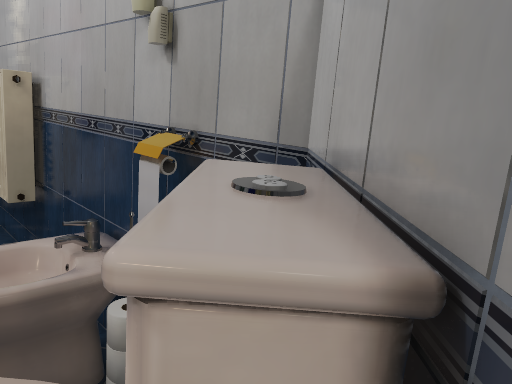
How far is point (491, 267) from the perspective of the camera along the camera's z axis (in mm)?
164

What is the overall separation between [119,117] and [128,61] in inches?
7.11

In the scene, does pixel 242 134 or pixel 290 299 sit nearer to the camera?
pixel 290 299

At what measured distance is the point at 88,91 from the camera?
1.43 m

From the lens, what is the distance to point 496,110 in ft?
0.55

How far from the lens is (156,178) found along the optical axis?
3.162 ft

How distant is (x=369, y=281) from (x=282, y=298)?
1.58 inches

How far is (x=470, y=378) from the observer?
172mm

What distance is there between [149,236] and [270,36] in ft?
2.25

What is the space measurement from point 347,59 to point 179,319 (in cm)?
38.1

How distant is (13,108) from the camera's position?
67.49 inches

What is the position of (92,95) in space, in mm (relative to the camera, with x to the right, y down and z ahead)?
(-582, -344, 1406)

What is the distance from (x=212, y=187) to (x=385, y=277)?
0.19 meters

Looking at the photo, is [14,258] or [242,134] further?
[14,258]

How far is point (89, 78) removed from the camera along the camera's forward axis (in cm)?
141.2

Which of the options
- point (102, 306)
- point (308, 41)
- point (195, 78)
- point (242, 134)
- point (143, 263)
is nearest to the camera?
point (143, 263)

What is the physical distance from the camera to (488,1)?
0.18 meters

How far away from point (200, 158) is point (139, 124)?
314mm

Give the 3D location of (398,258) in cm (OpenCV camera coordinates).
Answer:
(7.1, 3.3, 19.7)

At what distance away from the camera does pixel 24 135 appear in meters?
1.76

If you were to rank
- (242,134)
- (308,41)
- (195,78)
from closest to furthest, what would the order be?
(308,41)
(242,134)
(195,78)

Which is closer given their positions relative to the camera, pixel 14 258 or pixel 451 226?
pixel 451 226

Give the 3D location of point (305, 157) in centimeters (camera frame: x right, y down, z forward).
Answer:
(9.5, -6.6, 75.6)
